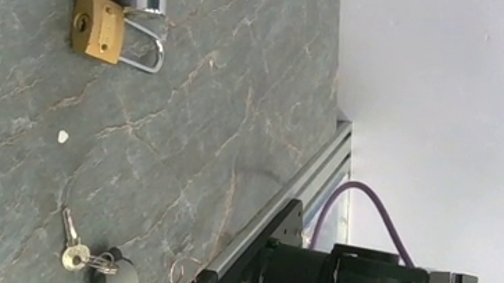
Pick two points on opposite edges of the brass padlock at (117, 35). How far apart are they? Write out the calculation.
True size ~ 2.5 cm
Opposite edges: (108, 63), (124, 16)
Size in pixels = sqrt((124 - 108)**2 + (63 - 16)**2) = 50 px
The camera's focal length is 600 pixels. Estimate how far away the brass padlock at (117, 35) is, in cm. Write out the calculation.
Distance = focal length * true size / size in pixels = 600 * 2.5 / 50 = 30.0 cm
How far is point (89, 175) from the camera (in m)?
0.323
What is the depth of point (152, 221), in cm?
38.8
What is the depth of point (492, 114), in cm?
70.1
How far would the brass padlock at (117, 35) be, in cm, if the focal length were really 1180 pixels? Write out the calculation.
Distance = focal length * true size / size in pixels = 1180 * 2.5 / 50 = 59.0 cm
